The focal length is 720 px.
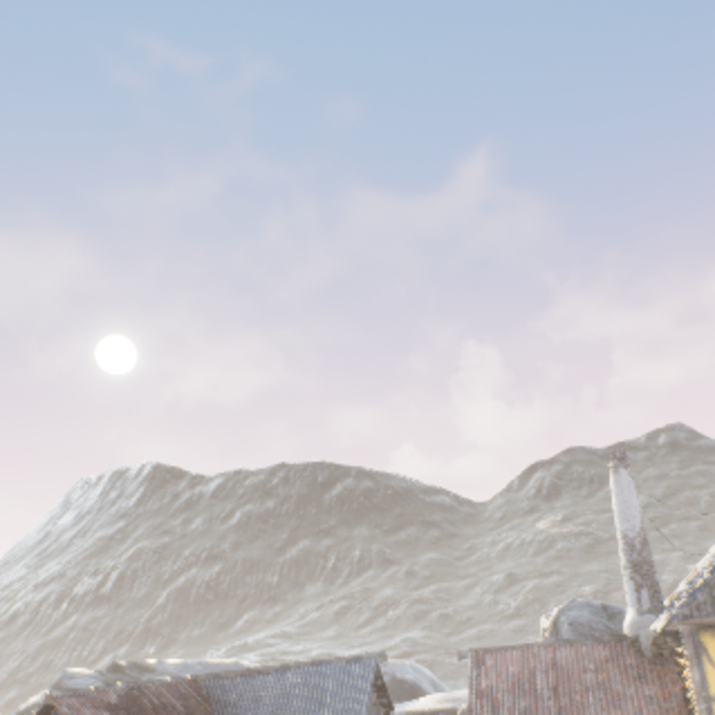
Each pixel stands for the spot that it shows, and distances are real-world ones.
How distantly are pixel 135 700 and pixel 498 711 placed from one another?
39.1 ft

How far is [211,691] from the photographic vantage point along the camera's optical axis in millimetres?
25563

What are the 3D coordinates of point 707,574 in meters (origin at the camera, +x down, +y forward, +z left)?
(5.72, 17.49, -9.09)

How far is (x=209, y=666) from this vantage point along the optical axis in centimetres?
4131

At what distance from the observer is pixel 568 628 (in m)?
29.6

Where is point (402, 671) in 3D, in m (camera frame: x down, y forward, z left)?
(21.22, 44.85, -3.04)

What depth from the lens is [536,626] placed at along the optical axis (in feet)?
245

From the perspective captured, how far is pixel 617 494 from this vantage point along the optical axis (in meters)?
24.4

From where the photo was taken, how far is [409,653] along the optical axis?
223 feet

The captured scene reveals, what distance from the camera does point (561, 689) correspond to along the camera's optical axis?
21766 millimetres

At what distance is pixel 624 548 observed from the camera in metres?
23.6

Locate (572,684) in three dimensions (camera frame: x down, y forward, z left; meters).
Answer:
(10.87, 21.79, -7.13)

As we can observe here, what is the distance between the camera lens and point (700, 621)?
17602 millimetres
